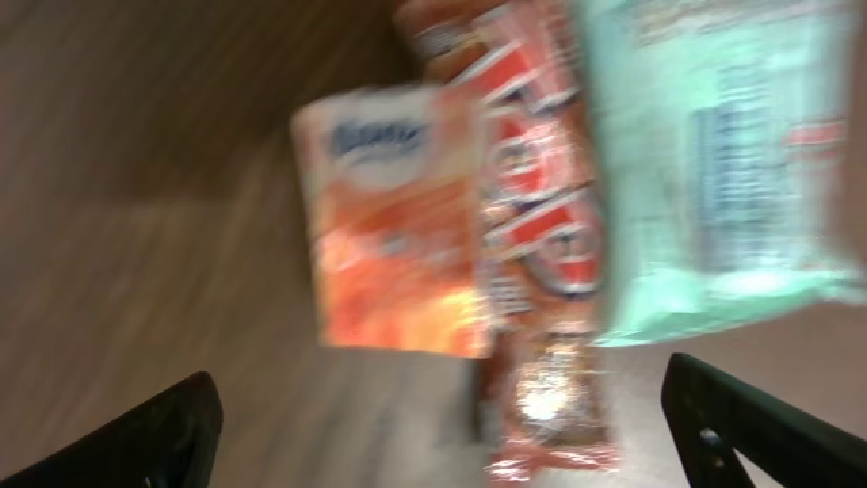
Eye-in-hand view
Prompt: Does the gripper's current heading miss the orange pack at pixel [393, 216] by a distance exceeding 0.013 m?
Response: yes

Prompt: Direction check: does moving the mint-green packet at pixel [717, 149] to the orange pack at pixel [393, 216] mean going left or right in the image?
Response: left

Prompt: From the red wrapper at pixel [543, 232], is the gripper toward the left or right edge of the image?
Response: left

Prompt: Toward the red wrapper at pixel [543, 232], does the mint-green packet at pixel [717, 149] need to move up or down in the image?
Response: down

